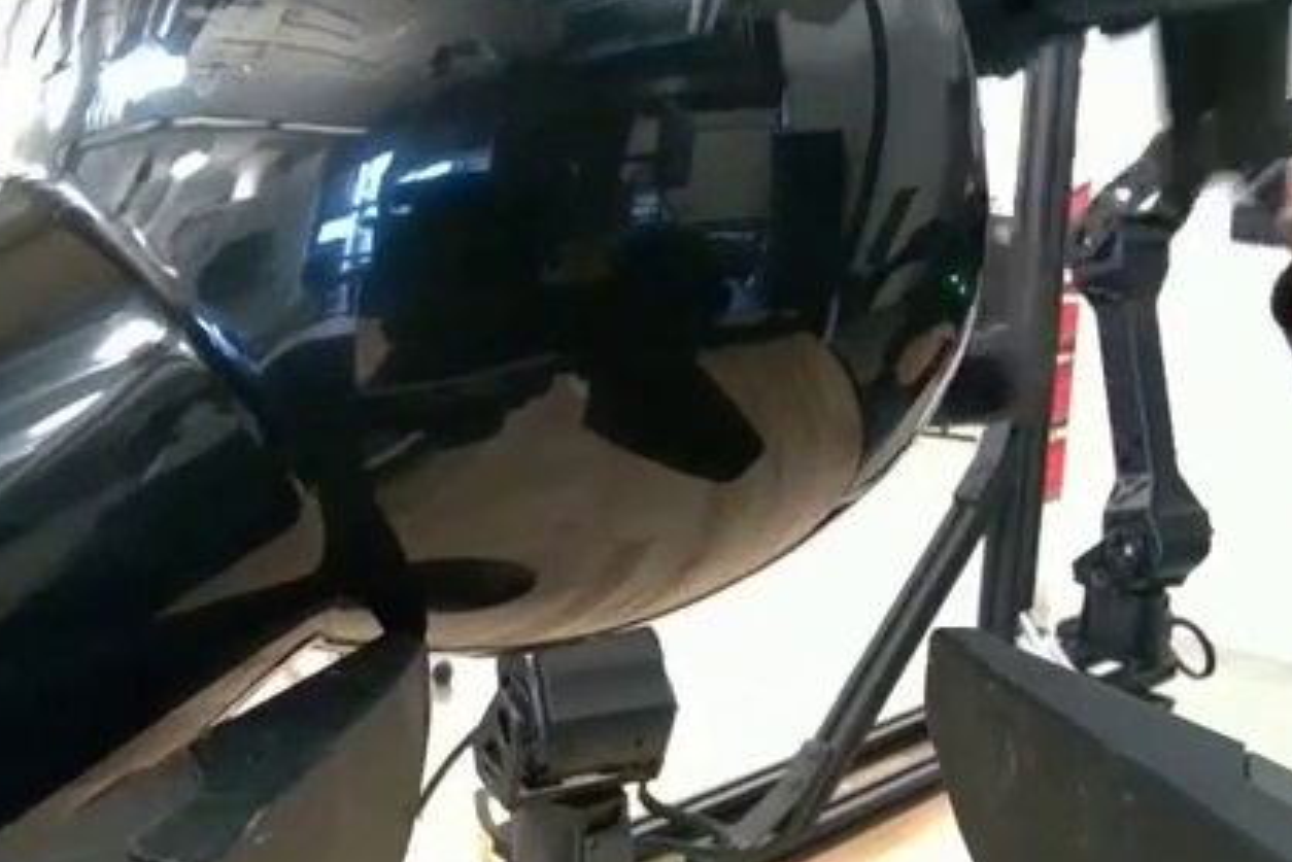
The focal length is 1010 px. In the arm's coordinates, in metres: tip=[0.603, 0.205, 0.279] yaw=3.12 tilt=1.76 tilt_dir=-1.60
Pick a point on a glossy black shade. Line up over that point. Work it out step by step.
Glossy black shade: pixel (452, 322)
Spot straight below the gripper: (692, 673)
Gap right in the image ≈ -0.022 m
Gap up in the image ≈ -0.013 m (measured in the arm's xy plane; from this camera angle, the point appears above the landing spot)
Image right, in the arm's axes = (cos(yaw), sin(yaw)) = (cos(3.12), sin(3.12)) = (-1.000, 0.022)
Image up, in the arm's axes = (-sin(yaw), cos(yaw)) = (-0.022, -1.000)
Move = gap right * image right + gap up * image up = -0.022 * (-1.000, 0.022) + (-0.013) * (-0.022, -1.000) = (0.022, 0.013) m
New position = tip + move = (0.603, 0.205) + (0.022, 0.013) = (0.625, 0.218) m
Length of the move = sqrt(0.022^2 + 0.013^2) = 0.026 m
Already lined up (within 0.02 m)? 0.026 >= 0.02, so no
